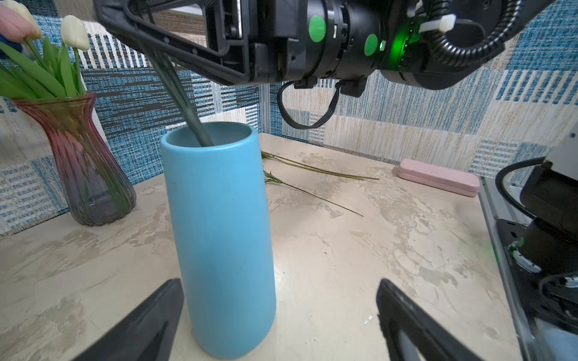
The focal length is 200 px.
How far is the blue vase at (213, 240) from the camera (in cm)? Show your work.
Physical size ≈ 7.7 cm
Edges: (176, 246), (269, 233)
Size in pixels = √((269 − 176)² + (246 − 233)²) = 94 px
Distance from the camera = focal length × physical size / size in pixels = 200 × 7.7 / 94 = 16.4 cm
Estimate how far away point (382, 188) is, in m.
0.500
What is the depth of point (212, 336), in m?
0.197
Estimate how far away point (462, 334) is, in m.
0.235
